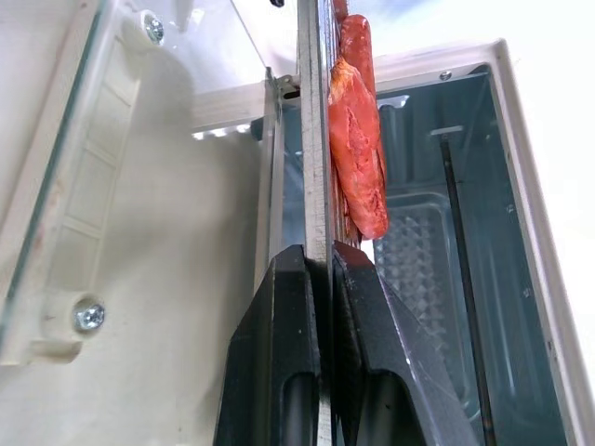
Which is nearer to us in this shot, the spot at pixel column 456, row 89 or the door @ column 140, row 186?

The door @ column 140, row 186.

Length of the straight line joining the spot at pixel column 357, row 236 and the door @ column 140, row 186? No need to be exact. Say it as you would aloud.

Five inches.

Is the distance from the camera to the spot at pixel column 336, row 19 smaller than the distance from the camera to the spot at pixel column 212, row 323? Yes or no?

Yes.

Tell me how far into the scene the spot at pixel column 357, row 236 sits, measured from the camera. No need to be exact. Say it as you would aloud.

Seven inches.

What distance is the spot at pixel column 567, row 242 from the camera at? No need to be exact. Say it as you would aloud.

Seven inches.

